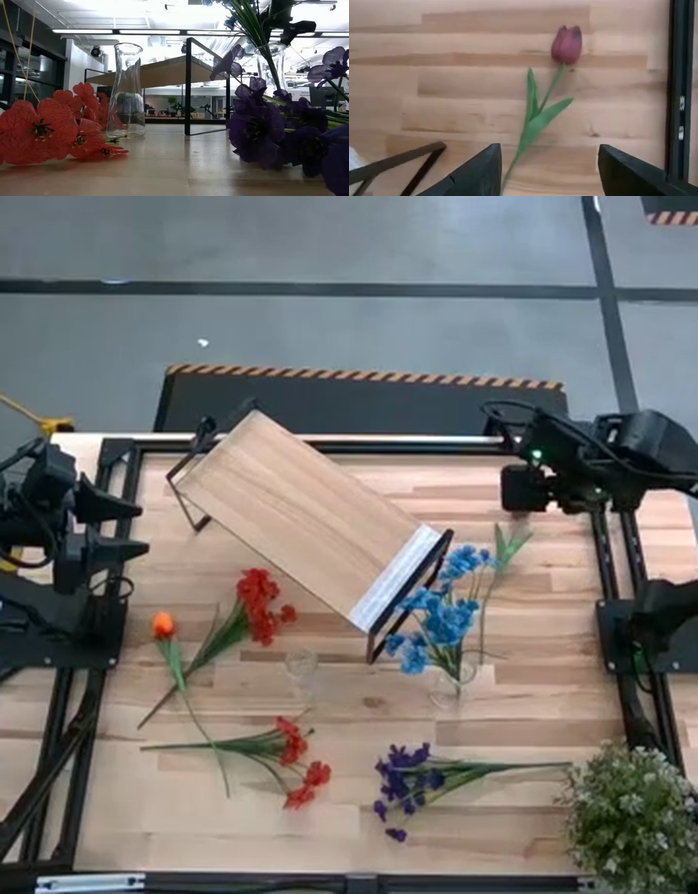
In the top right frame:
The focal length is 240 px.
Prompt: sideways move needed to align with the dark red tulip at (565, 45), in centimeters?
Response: Right: 3.0 centimeters.

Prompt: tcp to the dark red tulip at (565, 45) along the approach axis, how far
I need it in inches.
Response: 8.0 inches.

